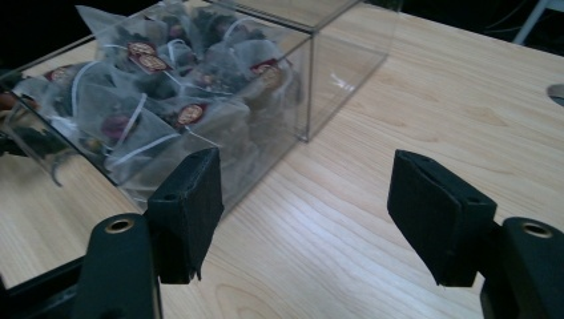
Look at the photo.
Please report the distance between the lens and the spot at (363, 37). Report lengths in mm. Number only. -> 272
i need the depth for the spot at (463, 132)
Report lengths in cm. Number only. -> 28.0
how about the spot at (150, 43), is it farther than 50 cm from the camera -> no
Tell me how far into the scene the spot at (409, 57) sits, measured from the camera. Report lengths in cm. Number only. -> 36.6
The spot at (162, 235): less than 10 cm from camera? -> yes
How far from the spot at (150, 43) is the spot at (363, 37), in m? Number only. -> 0.186
